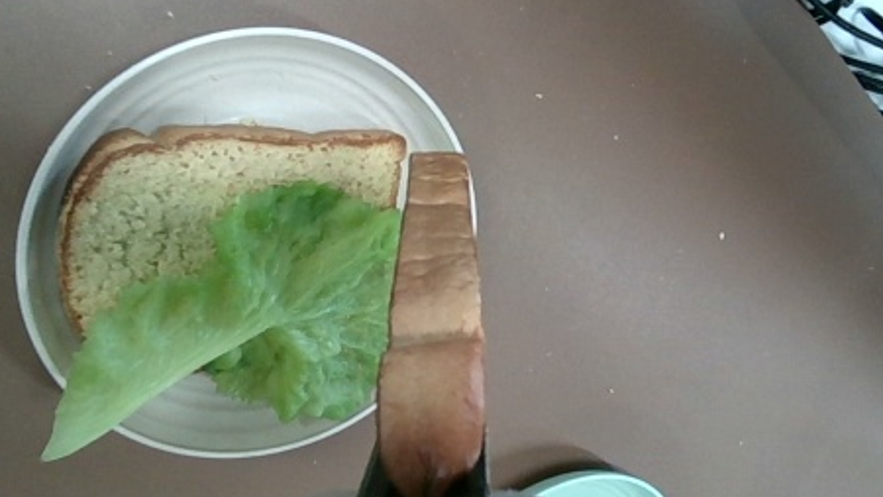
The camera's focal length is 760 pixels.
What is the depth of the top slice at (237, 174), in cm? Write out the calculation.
Real size: about 12.7 cm
Opposite edges: (58, 247), (344, 131)
Size in pixels = sqrt((344 - 58)^2 + (247 - 131)^2) = 309 px
Depth = focal length * real size / size in pixels = 760 * 12.7 / 309 = 31.2 cm
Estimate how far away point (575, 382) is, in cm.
48.0
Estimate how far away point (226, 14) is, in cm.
33.1
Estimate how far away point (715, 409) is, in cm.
55.1
